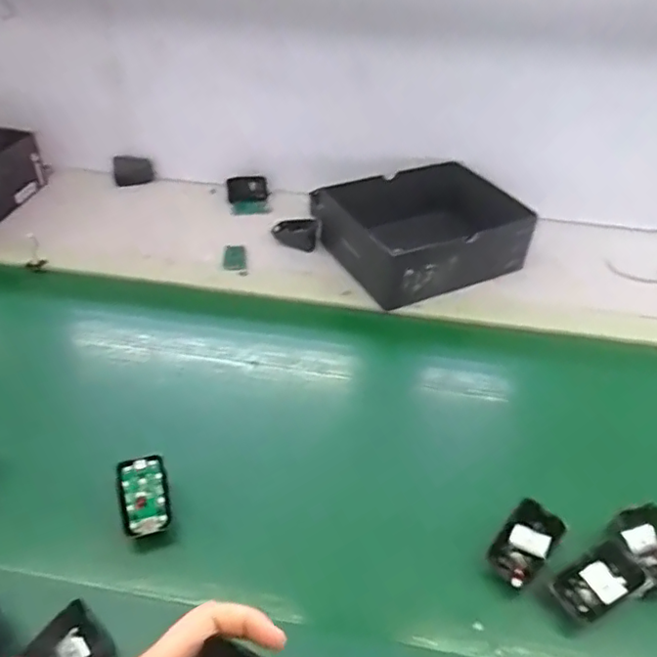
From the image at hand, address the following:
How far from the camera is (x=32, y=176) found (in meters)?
0.98

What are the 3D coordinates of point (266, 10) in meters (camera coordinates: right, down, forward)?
(-0.103, -0.526, 0.939)

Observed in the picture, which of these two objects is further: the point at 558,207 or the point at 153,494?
the point at 558,207

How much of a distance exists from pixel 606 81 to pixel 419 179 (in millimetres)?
330

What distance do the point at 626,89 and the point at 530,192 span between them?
200 millimetres

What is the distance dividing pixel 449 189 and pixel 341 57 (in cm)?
41.7

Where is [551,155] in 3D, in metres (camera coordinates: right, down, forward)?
(0.368, -0.285, 0.942)

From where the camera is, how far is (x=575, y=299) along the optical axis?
0.76 metres

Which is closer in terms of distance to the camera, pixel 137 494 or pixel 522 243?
pixel 137 494

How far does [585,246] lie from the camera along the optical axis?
34.16 inches

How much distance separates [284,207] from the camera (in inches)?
37.53

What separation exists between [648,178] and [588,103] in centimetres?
15.8

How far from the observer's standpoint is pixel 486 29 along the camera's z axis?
114.2 centimetres

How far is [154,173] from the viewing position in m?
1.00

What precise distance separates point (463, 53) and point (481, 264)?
25.77 inches

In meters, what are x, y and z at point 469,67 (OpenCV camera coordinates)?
(0.300, -0.555, 1.213)

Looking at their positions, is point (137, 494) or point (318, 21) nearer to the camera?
point (137, 494)

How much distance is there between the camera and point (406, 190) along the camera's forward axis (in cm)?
87.7

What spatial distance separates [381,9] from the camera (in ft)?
3.45

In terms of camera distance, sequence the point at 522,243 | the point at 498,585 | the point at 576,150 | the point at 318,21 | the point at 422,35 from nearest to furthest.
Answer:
the point at 498,585 → the point at 522,243 → the point at 576,150 → the point at 318,21 → the point at 422,35

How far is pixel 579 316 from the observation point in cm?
74.4

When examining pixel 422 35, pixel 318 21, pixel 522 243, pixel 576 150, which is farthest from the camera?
pixel 422 35

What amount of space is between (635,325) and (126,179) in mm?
830
